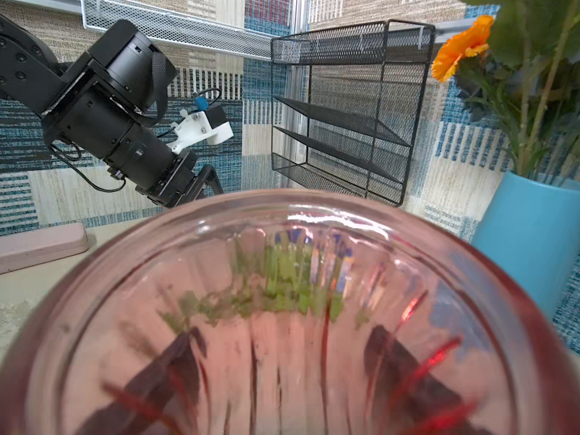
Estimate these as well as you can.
Operator: A person stands in front of the camera, facing it. Which of their hands, left or right, is nearer to the blue vase?
Robot: left
Operator: With sorted(objs, key=lambda o: -o.x), would the orange marigold appear before or after a detection at the image's centre column?
Robot: before
Operator: To move the orange marigold toward the middle of the image, do I slide it left or right?
Robot: left
Operator: To crop the blue vase out of the photo while keeping the orange marigold, which edge should you trim from: top or bottom?
Robot: bottom
Operator: Which side of the blue vase do I nudge, left or right, so it ends up closer to the middle of the image?
Robot: right
